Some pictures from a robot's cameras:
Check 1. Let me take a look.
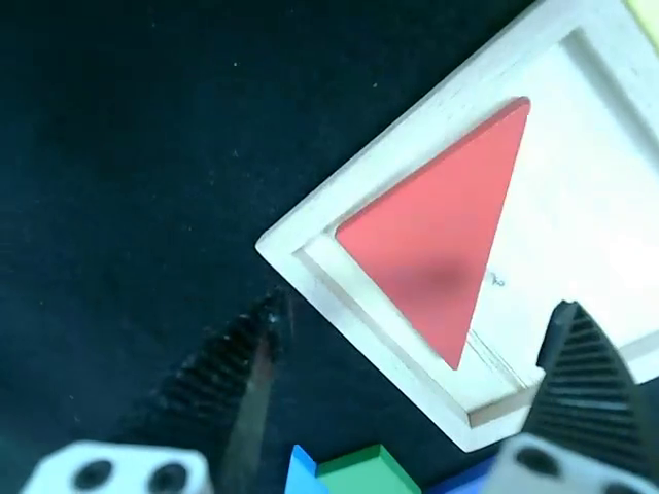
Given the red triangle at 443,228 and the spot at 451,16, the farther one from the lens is the red triangle at 443,228.
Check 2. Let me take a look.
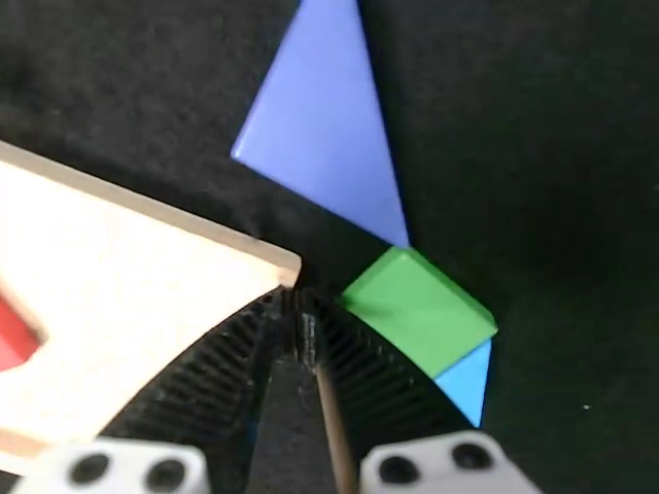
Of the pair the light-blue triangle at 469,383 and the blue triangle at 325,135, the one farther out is the light-blue triangle.
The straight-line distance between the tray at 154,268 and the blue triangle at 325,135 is 6.4 cm.
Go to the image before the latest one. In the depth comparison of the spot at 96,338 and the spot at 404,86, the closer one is the spot at 404,86.
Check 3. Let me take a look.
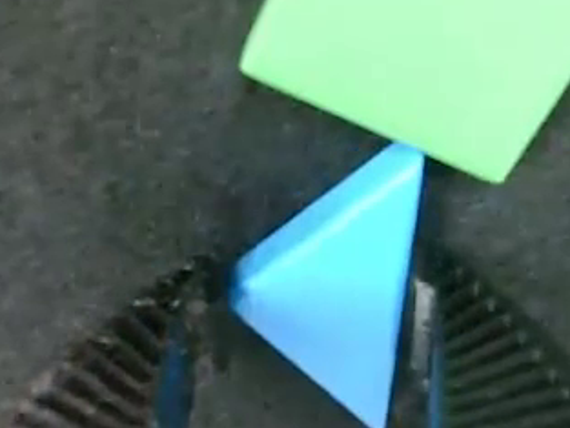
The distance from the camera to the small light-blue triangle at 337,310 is 11.9 cm.
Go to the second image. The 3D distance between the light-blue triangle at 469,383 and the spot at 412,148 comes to 7.5 cm.
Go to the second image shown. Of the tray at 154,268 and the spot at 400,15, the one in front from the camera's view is the spot at 400,15.
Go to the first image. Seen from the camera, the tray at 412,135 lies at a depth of 14.2 cm.
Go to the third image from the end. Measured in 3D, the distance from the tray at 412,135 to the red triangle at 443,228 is 3.3 cm.
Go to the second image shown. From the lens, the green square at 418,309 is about 12.8 cm away.
